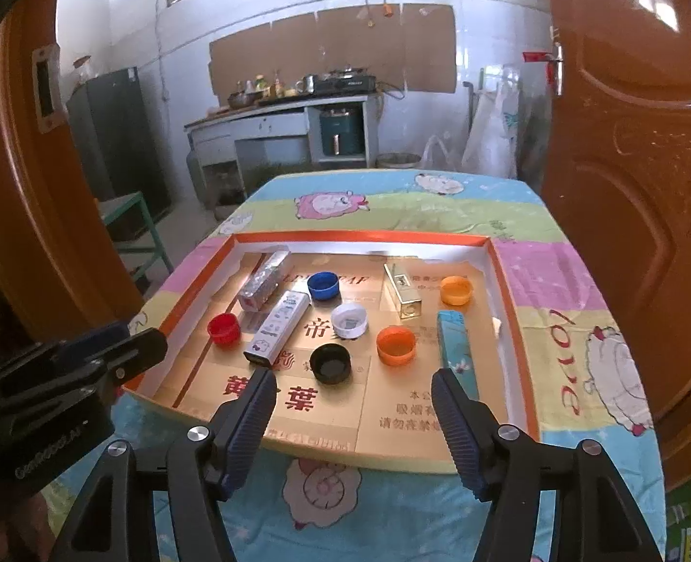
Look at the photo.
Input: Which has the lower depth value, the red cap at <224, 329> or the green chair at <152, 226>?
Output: red cap
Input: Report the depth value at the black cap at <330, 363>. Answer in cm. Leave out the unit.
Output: 22.4
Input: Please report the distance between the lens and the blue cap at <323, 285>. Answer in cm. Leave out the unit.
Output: 29.1
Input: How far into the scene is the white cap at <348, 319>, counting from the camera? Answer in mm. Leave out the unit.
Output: 247
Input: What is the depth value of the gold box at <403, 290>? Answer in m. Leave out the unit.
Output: 0.253
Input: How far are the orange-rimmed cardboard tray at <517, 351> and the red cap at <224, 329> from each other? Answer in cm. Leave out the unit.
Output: 24.8
